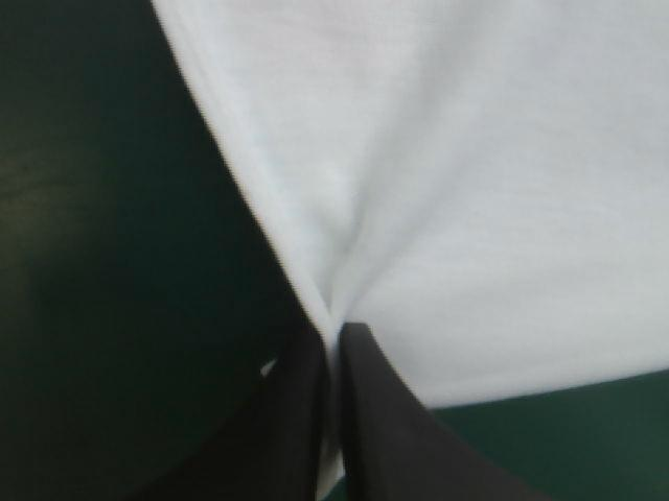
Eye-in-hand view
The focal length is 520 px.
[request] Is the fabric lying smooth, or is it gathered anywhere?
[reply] Gathered and creased near the gripper
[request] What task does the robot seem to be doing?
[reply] It seems to be gripping a piece of cloth to move or fold it.
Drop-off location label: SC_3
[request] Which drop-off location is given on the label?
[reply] SC_3
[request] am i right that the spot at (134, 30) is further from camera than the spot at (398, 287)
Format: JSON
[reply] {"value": false}
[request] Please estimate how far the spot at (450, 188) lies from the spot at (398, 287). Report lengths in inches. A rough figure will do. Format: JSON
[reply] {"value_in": 1}
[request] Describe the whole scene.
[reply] A white piece of fabric spreads across the upper right of the view and bunches together near dark gripper fingers at the bottom. The surface behind it is dark green, and the picture is somewhat blurry.
